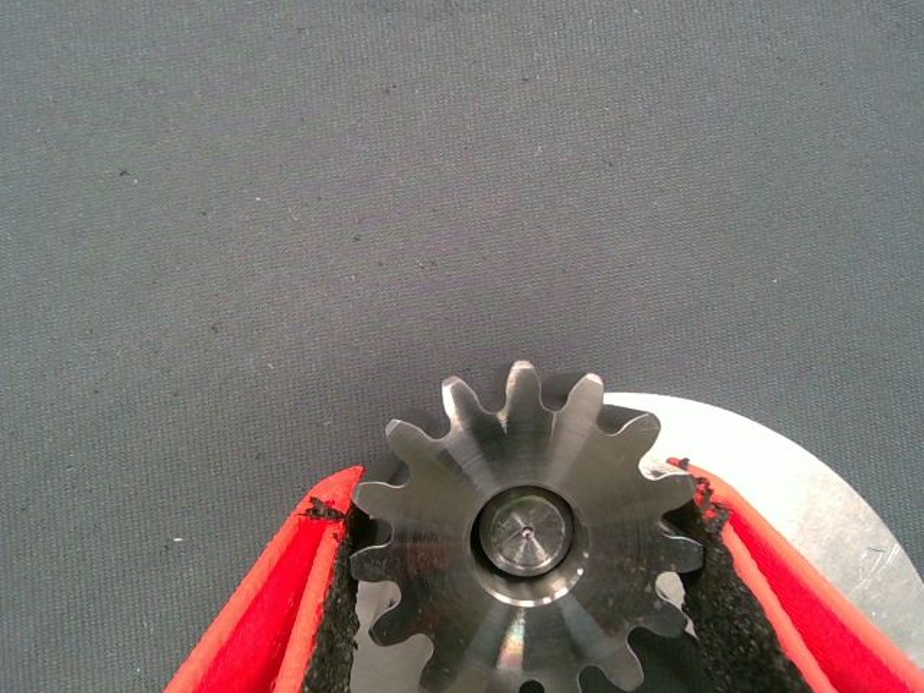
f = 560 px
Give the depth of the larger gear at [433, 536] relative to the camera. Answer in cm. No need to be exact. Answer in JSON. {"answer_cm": 7}
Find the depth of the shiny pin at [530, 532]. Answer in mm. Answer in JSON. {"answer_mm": 76}
